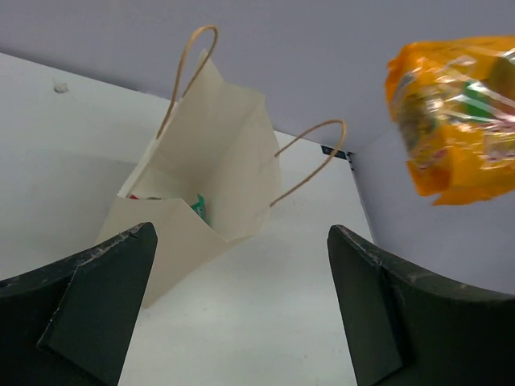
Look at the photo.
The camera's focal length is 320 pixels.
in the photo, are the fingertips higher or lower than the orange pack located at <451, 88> In the photo, the fingertips appear lower than the orange pack located at <451, 88>.
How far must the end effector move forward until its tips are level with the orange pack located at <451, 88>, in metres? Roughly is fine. About 0.18 m.
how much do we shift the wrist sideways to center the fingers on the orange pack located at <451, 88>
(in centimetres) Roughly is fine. 19 cm to the right to line up with the orange pack located at <451, 88>.
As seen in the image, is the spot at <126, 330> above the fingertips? No.
